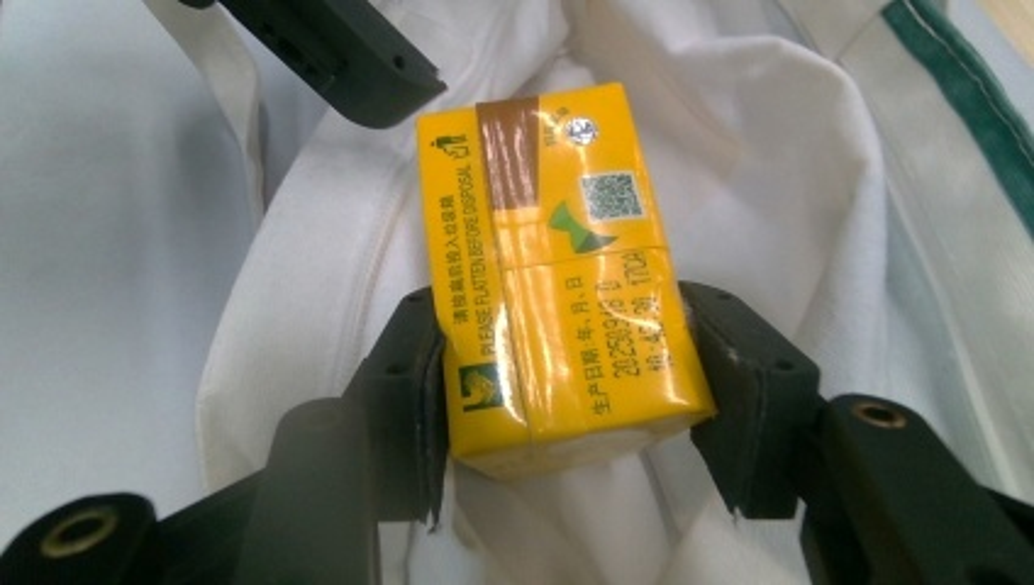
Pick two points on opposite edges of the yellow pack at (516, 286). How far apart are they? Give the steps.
Real span ≈ 3.5 cm
Opposite edges: (434, 304), (666, 255)
Span in the image = sqrt((666 - 434)^2 + (304 - 255)^2) = 237 px
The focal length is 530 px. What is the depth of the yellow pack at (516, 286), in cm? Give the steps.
Depth = focal length * real span / span in the image = 530 * 3.5 / 237 = 7.8 cm
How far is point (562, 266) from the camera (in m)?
0.08
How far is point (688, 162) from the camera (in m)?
0.21
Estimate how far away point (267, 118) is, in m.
0.24
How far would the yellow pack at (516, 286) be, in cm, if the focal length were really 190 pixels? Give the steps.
Depth = focal length * real span / span in the image = 190 * 3.5 / 237 = 2.8 cm
